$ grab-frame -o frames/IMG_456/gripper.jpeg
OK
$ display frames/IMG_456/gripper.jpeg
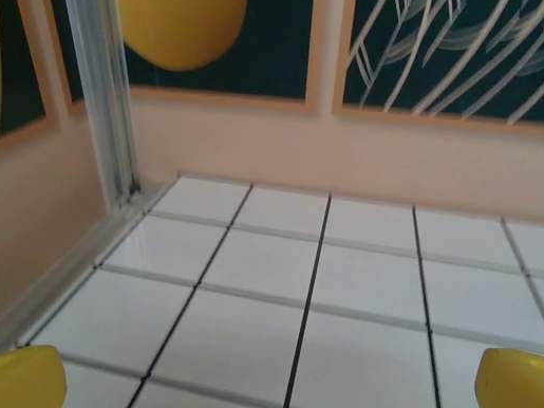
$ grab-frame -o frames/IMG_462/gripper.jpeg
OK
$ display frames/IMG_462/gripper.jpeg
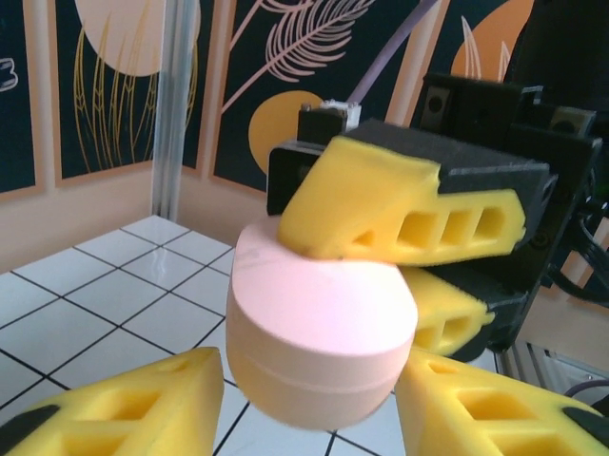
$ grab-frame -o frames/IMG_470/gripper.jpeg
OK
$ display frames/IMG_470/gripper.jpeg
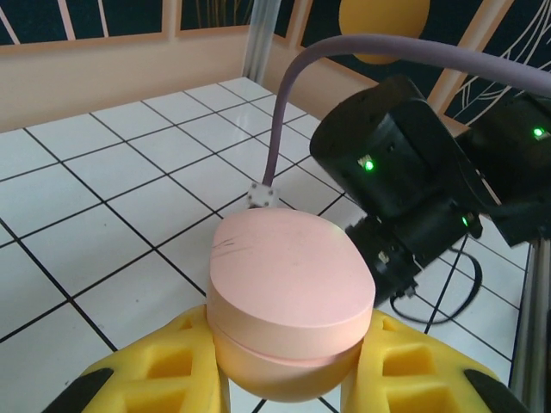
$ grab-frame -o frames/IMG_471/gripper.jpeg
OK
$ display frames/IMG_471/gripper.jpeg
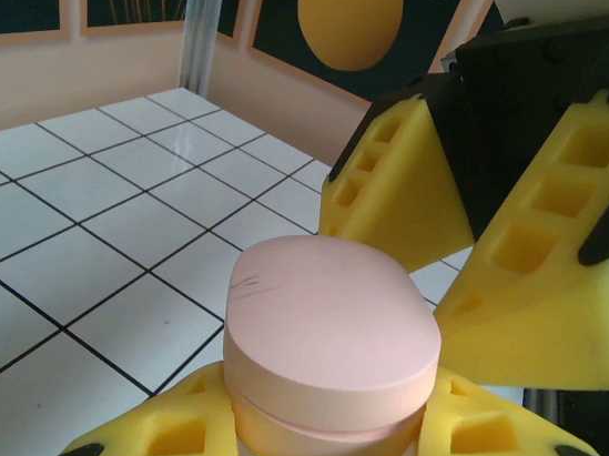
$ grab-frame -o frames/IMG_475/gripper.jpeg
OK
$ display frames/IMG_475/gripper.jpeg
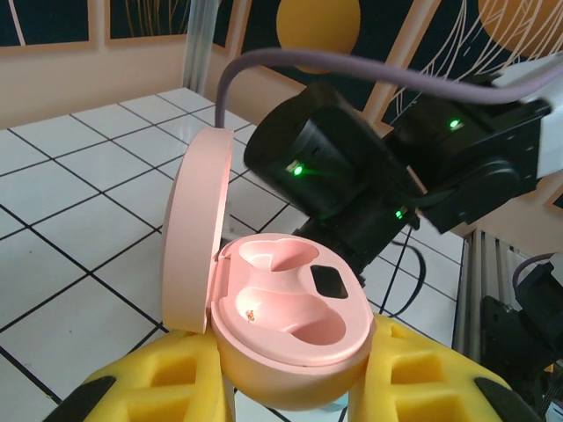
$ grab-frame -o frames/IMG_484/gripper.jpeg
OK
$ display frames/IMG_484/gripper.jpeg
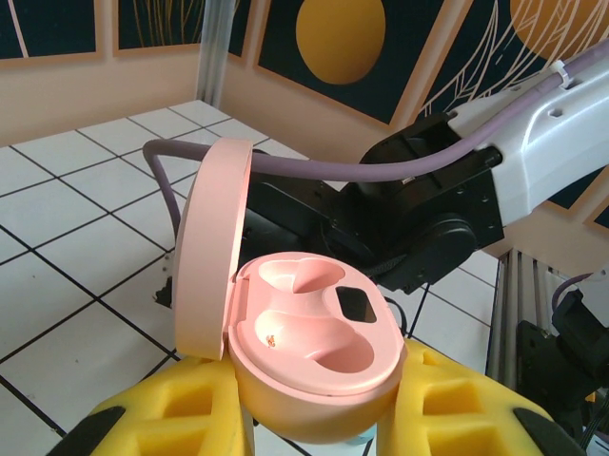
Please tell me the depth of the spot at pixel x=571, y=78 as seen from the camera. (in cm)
19.5 cm
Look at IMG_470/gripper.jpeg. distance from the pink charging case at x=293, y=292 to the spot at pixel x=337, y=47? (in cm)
11.9 cm
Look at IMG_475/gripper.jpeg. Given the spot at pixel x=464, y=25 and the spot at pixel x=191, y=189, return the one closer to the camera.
the spot at pixel x=191, y=189
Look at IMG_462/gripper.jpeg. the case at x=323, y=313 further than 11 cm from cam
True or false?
false
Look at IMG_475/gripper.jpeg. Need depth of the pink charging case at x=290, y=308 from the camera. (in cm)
8.5 cm
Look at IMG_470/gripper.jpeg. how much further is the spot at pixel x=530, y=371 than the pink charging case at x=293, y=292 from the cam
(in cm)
32.9 cm
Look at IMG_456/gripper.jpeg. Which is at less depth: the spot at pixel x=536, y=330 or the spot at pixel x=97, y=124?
the spot at pixel x=536, y=330
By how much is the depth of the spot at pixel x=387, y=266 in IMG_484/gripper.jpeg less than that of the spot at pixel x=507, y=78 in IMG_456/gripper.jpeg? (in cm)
22.6 cm
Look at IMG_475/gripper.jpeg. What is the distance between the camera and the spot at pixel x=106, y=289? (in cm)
36.8 cm
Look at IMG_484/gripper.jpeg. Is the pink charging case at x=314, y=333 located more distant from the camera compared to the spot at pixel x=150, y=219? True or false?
false
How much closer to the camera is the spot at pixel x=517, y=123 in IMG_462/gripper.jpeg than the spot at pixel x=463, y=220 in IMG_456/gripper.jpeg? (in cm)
36.2 cm
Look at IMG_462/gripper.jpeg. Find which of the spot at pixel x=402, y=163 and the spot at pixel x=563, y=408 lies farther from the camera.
the spot at pixel x=402, y=163
